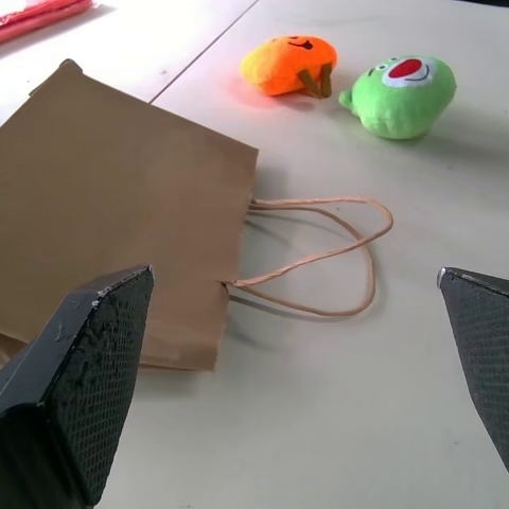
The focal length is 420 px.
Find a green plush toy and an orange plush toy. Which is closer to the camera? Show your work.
Green plush toy: at (399, 98), depth ~ 33.7 cm
Orange plush toy: at (291, 63), depth ~ 37.8 cm
Depths: 33.7 < 37.8
Closer: green plush toy
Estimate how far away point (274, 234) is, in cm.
28.5
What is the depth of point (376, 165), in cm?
34.3
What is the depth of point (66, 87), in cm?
28.4
